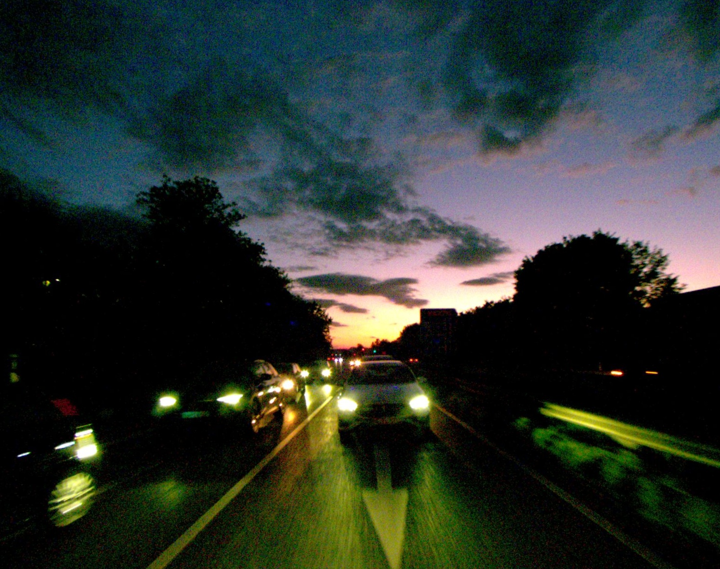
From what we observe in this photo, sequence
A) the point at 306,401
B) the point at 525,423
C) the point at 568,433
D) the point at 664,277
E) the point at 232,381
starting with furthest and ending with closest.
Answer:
the point at 664,277 → the point at 306,401 → the point at 232,381 → the point at 525,423 → the point at 568,433

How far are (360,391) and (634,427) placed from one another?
5.24 metres

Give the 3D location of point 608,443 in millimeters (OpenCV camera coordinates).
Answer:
(3009, 1898, 5042)

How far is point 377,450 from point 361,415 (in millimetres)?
707

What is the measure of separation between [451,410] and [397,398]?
4.71 m

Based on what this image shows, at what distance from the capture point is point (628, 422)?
508cm

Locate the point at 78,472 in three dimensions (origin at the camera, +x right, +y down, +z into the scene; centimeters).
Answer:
(-268, 175, 393)

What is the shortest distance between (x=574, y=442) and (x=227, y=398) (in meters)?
6.20

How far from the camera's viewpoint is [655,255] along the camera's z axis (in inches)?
1344

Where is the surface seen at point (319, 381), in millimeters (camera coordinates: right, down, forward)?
(-2739, 6307, 28463)

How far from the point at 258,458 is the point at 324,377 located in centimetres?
2148

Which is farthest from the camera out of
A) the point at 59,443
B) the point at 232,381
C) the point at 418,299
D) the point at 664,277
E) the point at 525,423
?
the point at 664,277

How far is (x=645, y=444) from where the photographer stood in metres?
4.46

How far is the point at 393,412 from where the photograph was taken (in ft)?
25.9

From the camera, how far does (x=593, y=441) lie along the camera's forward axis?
573 centimetres

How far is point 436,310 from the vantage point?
30833mm

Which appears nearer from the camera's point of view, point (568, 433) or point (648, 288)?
point (568, 433)

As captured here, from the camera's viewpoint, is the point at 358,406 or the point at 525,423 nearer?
the point at 525,423

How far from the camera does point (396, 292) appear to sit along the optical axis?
30891mm

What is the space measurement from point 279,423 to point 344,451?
4337mm

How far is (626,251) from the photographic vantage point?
34758mm

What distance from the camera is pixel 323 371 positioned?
28.6 metres

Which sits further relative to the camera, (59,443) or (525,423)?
(525,423)
